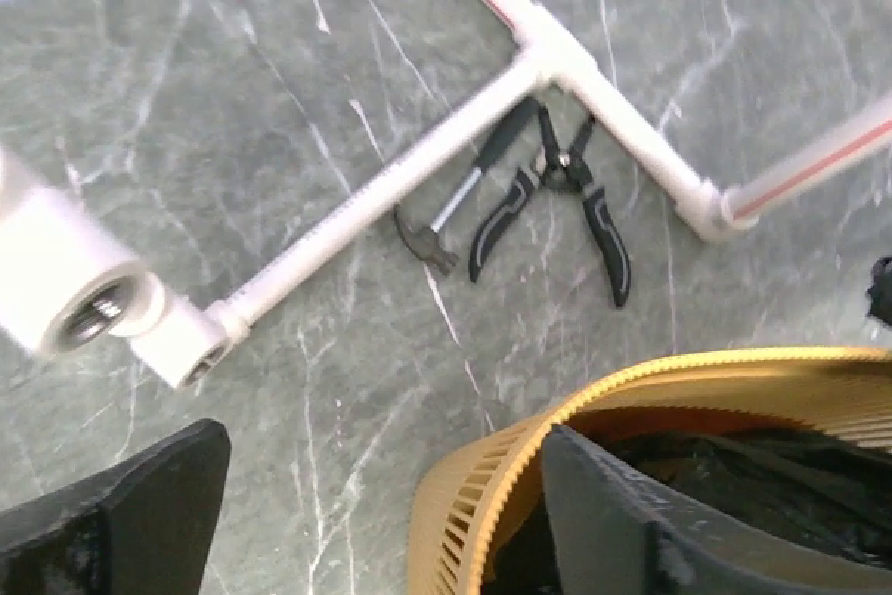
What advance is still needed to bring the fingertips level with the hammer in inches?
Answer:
11.6
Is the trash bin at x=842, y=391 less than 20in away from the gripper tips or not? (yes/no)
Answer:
yes
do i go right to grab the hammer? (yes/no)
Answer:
yes
